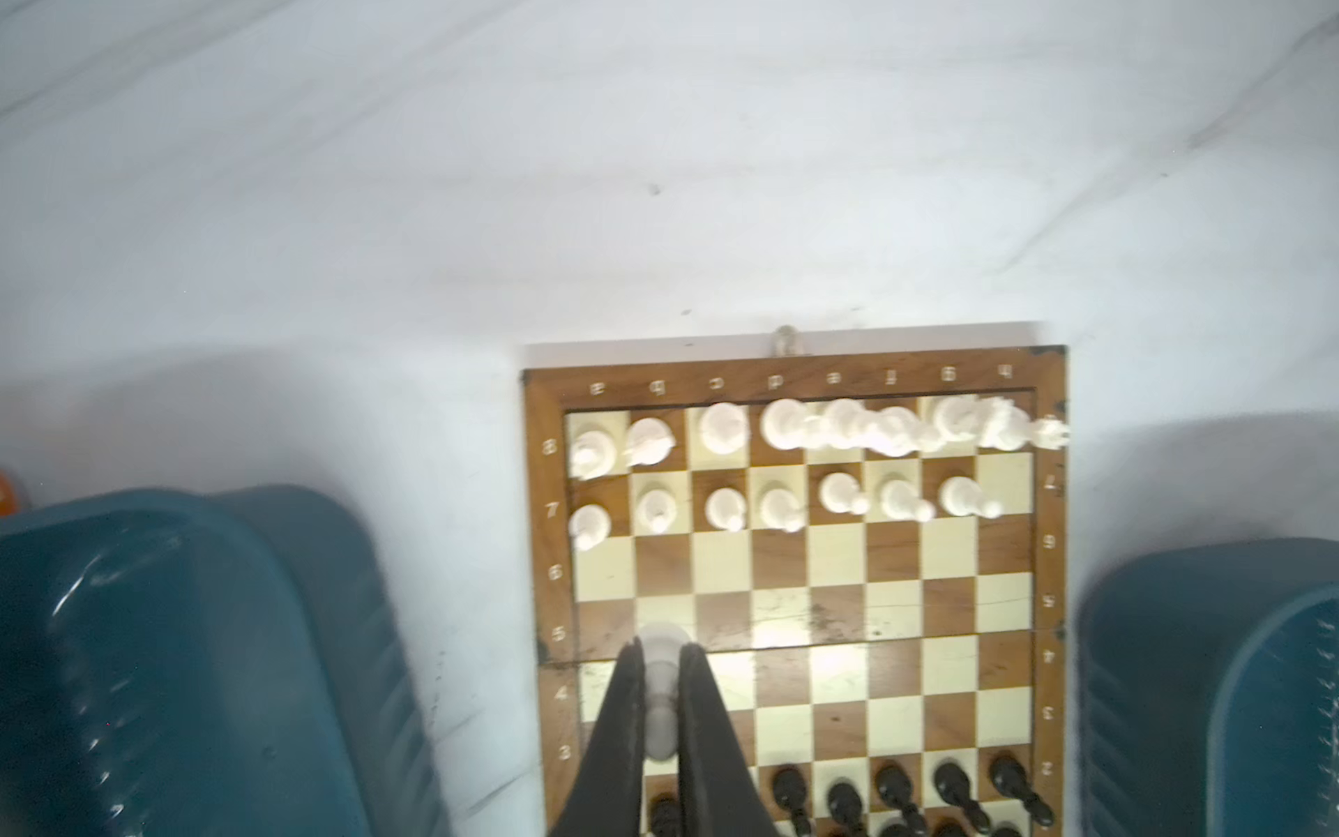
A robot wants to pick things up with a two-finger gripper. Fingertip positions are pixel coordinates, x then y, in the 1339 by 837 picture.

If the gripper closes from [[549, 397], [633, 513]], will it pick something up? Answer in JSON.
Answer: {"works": true}

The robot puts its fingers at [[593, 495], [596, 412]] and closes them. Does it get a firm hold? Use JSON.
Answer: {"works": false, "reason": "slips"}

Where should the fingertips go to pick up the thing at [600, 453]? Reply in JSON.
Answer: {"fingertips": [[555, 425], [633, 483]]}

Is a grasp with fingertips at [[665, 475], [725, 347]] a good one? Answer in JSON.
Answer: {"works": false, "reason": "slips"}

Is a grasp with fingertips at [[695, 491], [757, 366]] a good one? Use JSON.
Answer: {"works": true}

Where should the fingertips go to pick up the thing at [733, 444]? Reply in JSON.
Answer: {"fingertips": [[697, 472], [746, 381]]}

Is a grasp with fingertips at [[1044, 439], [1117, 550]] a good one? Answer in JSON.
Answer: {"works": false, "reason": "misses"}

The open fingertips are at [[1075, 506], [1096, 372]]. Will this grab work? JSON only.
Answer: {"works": false, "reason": "misses"}

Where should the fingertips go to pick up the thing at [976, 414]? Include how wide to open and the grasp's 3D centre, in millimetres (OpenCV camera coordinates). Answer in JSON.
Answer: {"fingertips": [[972, 469], [992, 371]], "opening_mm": 40, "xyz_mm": [136, 6, 200]}

